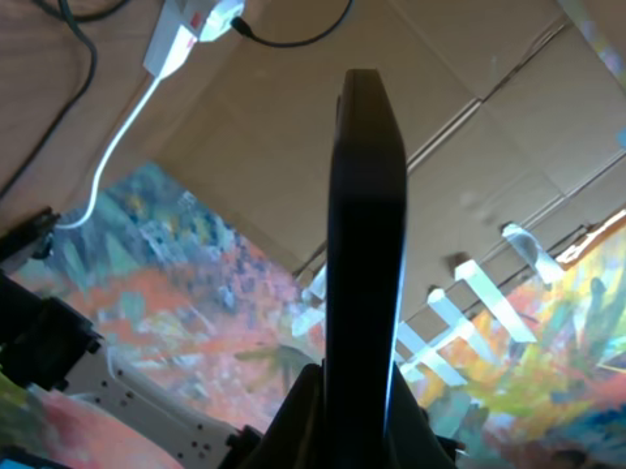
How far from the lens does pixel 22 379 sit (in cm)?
44.7

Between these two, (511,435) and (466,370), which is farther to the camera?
(511,435)

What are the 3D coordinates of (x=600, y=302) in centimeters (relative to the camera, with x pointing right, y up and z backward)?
(76.4, -18.2, -107.7)

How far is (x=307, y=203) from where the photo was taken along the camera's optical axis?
1.018 metres

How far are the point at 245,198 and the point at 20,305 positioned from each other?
0.596m

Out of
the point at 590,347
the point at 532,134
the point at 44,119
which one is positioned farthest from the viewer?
the point at 590,347

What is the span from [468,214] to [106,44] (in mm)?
836

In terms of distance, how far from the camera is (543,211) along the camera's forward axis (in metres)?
0.983

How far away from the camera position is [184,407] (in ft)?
1.604

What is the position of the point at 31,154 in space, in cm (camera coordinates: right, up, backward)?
(-27.7, 7.9, -43.1)

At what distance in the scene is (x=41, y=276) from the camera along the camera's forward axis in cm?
118.2

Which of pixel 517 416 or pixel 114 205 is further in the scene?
pixel 517 416

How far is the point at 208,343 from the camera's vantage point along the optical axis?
126.9cm

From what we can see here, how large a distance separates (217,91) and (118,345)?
0.830 m

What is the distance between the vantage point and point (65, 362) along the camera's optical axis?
45.9 cm

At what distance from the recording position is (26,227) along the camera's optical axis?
553 millimetres

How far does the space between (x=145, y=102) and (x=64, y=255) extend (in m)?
0.716
